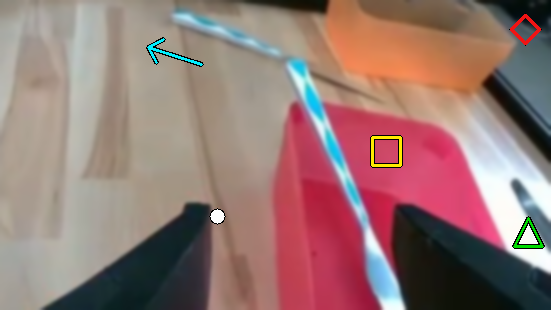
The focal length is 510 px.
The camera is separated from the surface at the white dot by thirty-four centimetres.
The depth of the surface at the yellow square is thirty-eight centimetres.
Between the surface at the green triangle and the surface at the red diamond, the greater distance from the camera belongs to the surface at the red diamond.
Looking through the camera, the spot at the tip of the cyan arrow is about forty-six centimetres away.
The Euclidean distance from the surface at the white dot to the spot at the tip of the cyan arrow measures twenty centimetres.
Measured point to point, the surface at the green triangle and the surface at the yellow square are fourteen centimetres apart.
